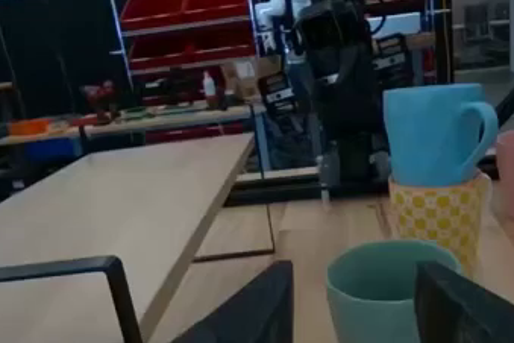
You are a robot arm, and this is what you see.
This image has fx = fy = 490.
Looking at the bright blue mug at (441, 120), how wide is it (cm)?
8.7 centimetres
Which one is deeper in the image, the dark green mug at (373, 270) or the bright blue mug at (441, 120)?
The bright blue mug
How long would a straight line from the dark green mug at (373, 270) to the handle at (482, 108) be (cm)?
15.5 centimetres
